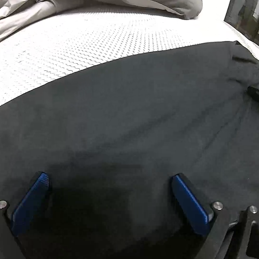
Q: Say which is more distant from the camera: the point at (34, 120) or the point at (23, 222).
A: the point at (34, 120)
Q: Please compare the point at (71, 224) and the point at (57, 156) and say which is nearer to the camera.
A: the point at (71, 224)
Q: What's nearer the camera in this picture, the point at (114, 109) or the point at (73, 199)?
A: the point at (73, 199)
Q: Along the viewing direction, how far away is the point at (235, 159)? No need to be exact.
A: 13 centimeters
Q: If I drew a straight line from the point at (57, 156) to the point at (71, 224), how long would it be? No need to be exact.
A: 6 centimeters
